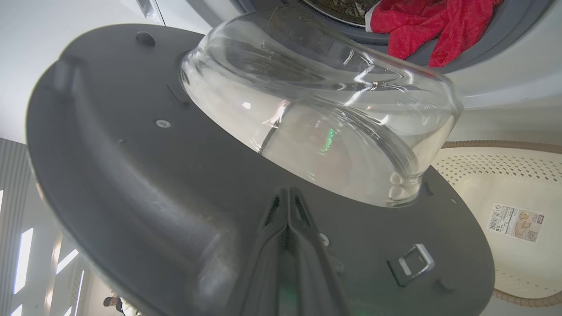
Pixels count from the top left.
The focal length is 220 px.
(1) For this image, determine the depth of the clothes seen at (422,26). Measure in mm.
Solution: 281 millimetres
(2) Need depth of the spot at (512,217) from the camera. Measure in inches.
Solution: 14.7 inches
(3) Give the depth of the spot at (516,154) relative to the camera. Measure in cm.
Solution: 34.4 centimetres
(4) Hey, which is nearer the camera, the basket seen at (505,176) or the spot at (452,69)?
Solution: the spot at (452,69)
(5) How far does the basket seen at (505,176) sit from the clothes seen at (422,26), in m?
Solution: 0.342 metres
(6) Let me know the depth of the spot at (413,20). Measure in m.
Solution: 0.287 metres
